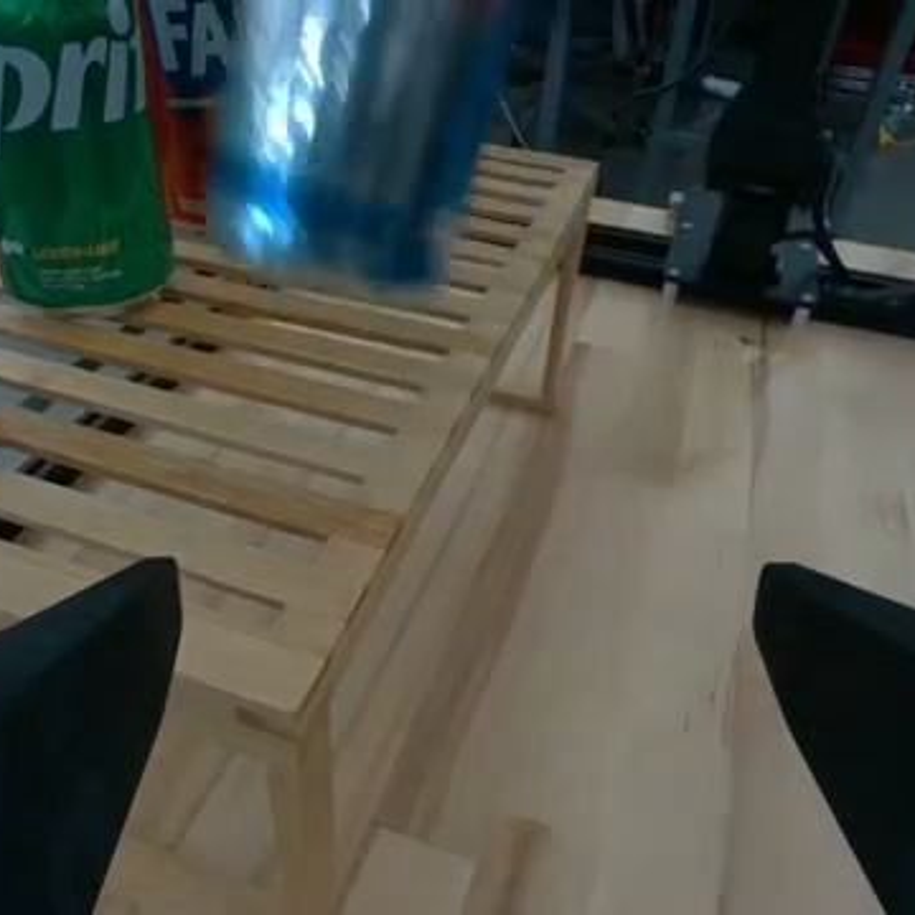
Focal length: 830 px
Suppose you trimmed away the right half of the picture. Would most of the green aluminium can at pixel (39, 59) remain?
yes
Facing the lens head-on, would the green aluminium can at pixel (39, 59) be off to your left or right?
right
